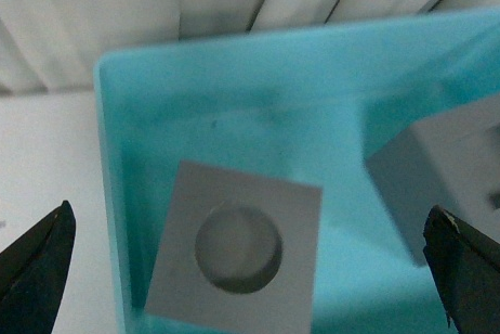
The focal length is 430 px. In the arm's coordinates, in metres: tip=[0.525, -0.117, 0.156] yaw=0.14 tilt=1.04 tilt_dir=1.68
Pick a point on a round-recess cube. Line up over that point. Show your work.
Round-recess cube: at (185, 287)
Where the gripper would land: (194, 296)
Error right in the image ≈ -0.006 m
Error up in the image ≈ 0.004 m
Image right, in the arm's axes = (cos(yaw), sin(yaw)) = (cos(0.14), sin(0.14)) = (0.990, 0.140)
Image up, in the arm's axes = (-sin(yaw), cos(yaw)) = (-0.140, 0.990)
Move = error right × image right + error up × image up = -0.006 × (0.990, 0.140) + 0.004 × (-0.140, 0.990) = (-0.006, 0.003) m
Target = tip + move = (0.525, -0.117) + (-0.006, 0.003) = (0.519, -0.114) m
Distance to move = √((-0.006)² + 0.003²) = 0.007 m
Lined up before moving (within 0.02 m)? 0.007 < 0.02, so yes
